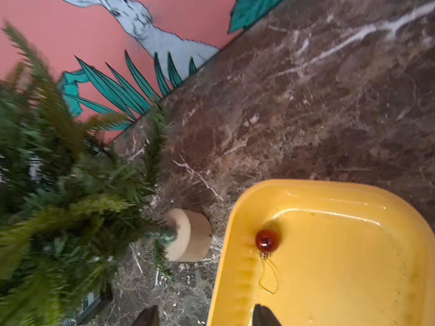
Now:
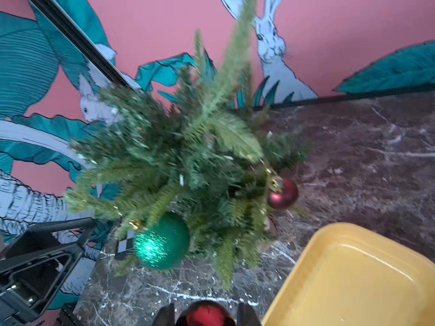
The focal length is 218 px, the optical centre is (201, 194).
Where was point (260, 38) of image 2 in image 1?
[117, 14]
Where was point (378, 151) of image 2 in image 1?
[289, 71]
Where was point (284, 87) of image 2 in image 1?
[179, 57]
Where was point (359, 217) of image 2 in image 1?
[291, 165]
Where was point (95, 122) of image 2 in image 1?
hidden
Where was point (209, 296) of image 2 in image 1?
out of view
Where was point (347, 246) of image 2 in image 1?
[287, 210]
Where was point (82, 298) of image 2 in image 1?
out of view
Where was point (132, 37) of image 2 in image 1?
hidden
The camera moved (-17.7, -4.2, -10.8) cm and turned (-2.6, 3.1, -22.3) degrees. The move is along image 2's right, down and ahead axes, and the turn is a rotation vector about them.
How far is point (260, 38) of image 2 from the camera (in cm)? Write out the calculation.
Same point in image 1: (117, 14)
Lens distortion: small, but non-square pixels can throw off triangulation
Depth by eye ~ 49.0 cm
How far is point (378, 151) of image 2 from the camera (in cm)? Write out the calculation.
Same point in image 1: (289, 71)
Lens distortion: small, but non-square pixels can throw off triangulation
Depth by eye ~ 42.0 cm
